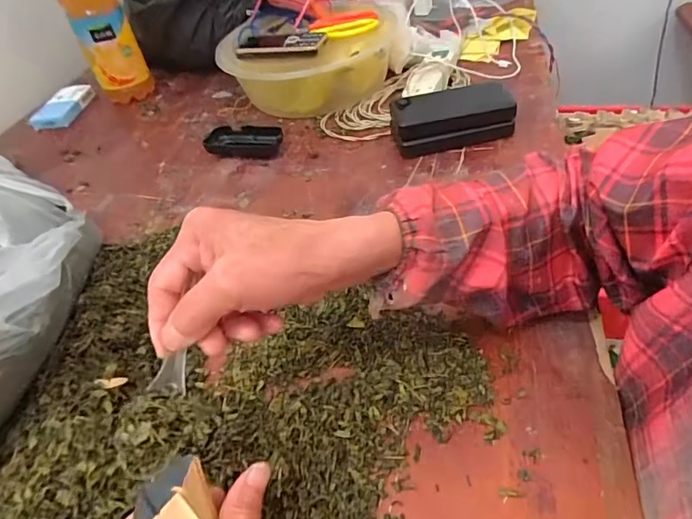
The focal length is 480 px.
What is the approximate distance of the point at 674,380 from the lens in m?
0.309

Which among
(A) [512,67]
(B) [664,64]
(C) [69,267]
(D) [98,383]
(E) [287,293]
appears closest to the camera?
(E) [287,293]

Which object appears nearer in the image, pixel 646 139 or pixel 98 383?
pixel 646 139

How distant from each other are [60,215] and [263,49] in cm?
33.8

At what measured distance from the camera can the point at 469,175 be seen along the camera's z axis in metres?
0.572

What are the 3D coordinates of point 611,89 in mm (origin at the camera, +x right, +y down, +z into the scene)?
(710, -457, 1225)

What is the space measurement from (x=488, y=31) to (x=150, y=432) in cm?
79.4

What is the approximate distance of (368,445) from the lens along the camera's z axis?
1.217ft

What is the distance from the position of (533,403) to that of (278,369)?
8.28 inches

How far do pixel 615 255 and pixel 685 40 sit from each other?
0.985m

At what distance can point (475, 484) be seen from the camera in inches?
13.67

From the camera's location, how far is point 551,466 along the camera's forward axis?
345 mm

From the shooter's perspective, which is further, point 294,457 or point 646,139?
point 294,457

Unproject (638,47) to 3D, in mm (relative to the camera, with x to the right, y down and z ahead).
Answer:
(741, -538, 1147)

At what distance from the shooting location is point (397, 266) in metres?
0.321

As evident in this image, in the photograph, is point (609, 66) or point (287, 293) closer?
point (287, 293)

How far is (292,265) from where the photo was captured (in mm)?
275

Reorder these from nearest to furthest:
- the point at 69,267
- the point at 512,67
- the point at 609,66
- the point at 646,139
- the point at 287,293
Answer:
the point at 287,293 → the point at 646,139 → the point at 69,267 → the point at 512,67 → the point at 609,66

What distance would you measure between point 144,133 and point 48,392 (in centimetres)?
48.4

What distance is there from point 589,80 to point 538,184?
1.031 metres

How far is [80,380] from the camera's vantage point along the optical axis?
398 millimetres

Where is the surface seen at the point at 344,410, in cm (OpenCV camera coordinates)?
(0.0, 11.5, 38.6)

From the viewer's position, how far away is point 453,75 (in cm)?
70.0
